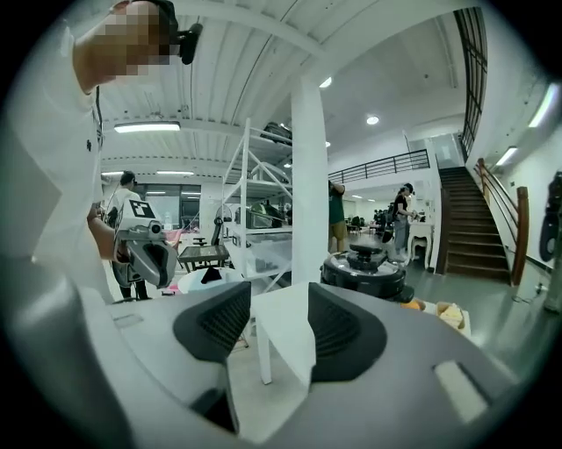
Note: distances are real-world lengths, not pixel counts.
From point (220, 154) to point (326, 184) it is 3.53 metres.
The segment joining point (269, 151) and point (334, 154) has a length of 7.16 metres.
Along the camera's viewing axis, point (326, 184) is 1.14 metres out.
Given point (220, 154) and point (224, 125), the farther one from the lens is point (220, 154).
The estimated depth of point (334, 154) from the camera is 6.98 metres.
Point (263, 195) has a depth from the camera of 1.81 metres.
